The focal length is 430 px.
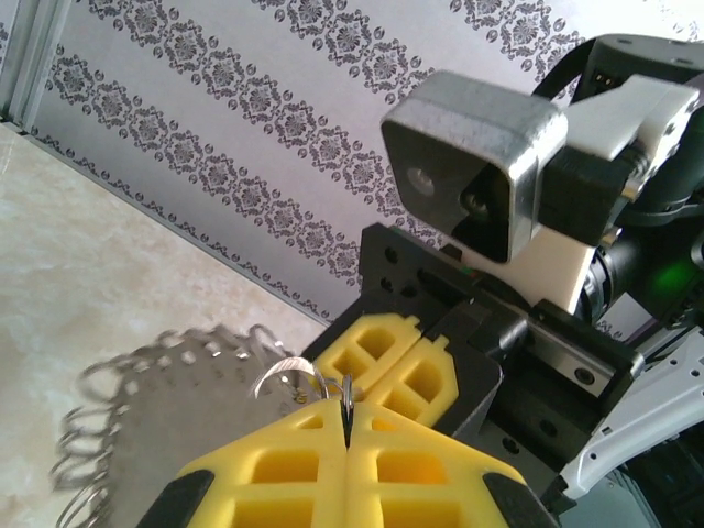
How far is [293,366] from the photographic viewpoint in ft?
0.425

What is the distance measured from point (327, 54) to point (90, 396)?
485mm

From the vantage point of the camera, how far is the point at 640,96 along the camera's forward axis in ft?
0.352

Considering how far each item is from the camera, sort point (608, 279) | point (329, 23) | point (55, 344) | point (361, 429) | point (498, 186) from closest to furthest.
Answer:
point (361, 429), point (498, 186), point (608, 279), point (55, 344), point (329, 23)

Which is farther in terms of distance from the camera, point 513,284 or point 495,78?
point 495,78

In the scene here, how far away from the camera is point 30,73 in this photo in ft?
1.978

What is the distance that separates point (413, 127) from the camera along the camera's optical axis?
0.108m

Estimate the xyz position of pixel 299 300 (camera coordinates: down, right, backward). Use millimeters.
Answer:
(57, -77, -743)

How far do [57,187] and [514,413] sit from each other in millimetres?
590

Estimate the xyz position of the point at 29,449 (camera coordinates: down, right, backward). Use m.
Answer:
(0.132, -0.230, -0.311)

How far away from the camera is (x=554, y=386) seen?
0.466 ft

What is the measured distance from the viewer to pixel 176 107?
62.2 centimetres

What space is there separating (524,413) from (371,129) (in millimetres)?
524

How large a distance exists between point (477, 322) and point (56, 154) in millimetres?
752

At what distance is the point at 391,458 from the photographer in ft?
0.236

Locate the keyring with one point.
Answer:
[130,364]

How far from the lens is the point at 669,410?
0.380m

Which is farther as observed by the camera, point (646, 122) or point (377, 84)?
point (377, 84)
